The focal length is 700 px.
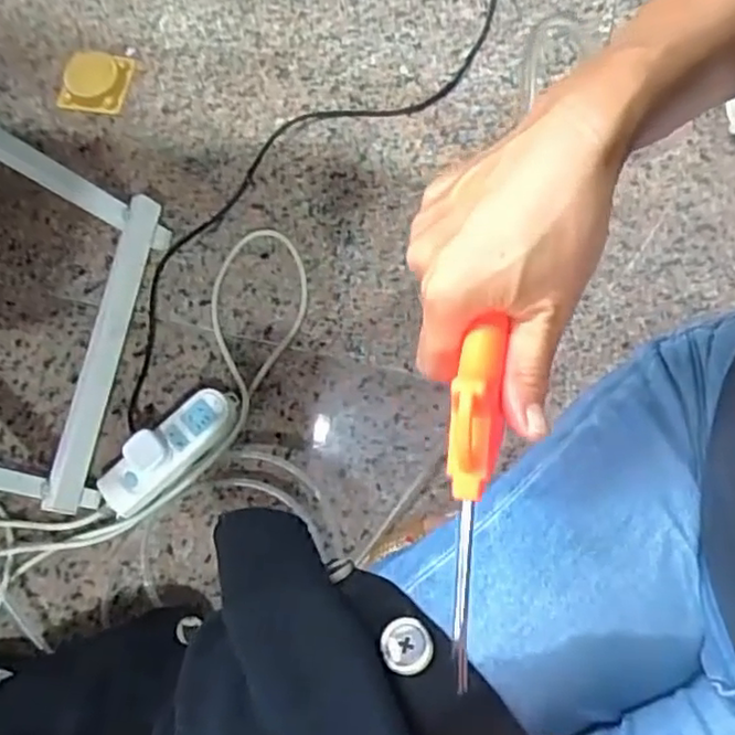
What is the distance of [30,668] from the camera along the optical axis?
0.696 m

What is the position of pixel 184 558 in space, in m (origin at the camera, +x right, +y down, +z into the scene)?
(-0.197, 0.207, 0.756)

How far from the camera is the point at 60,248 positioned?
33.90 inches

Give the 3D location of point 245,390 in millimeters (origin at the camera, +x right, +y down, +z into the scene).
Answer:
(-140, 26, 806)

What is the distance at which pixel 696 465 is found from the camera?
394 mm

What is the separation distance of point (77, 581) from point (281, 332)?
0.349 meters

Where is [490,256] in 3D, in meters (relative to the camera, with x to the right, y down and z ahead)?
(0.049, -0.045, 0.281)

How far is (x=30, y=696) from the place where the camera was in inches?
26.97

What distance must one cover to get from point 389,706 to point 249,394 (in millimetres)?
512

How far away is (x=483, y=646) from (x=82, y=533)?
1.791ft

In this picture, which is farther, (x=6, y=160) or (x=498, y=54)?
(x=498, y=54)

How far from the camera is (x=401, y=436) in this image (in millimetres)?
781

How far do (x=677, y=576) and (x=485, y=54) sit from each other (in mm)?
745

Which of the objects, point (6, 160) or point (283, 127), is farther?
point (283, 127)

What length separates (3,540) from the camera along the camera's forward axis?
2.492ft

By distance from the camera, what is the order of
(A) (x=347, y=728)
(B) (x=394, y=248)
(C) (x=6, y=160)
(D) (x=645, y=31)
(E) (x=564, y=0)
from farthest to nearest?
(E) (x=564, y=0), (B) (x=394, y=248), (C) (x=6, y=160), (A) (x=347, y=728), (D) (x=645, y=31)

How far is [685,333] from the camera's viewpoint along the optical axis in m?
0.453

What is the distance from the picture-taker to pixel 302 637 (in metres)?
0.352

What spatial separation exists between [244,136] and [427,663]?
2.397 ft

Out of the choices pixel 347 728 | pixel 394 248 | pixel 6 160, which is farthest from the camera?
pixel 394 248

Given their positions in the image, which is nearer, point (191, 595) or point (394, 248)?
point (191, 595)

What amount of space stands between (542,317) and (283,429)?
1.755 feet

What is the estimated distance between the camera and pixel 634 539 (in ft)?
1.254
